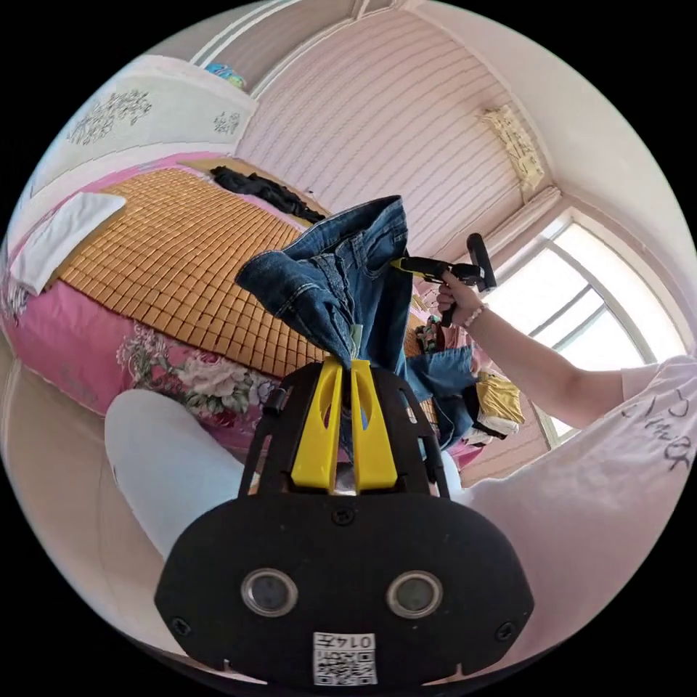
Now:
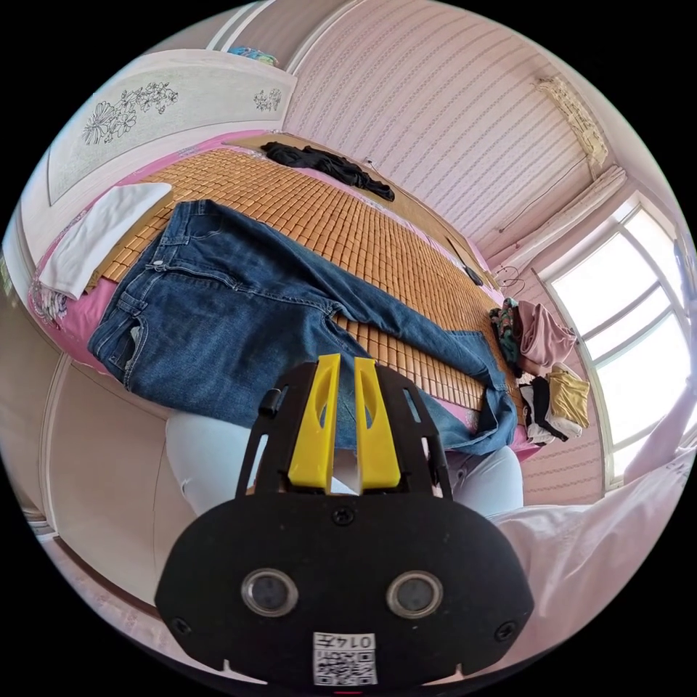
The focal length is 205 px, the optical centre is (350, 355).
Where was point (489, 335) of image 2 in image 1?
[415, 349]
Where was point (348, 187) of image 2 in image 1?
[284, 215]
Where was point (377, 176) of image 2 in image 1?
[315, 206]
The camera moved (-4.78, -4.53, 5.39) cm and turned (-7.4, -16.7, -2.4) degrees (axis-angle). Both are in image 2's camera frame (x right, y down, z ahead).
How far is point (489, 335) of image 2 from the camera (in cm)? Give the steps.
Match in image 1: (415, 349)
Lens distortion: too large to triangulate
Depth ~ 93.9 cm
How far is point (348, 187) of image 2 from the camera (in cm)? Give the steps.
Match in image 1: (284, 215)
Lens distortion: too large to triangulate
Depth ~ 92.7 cm
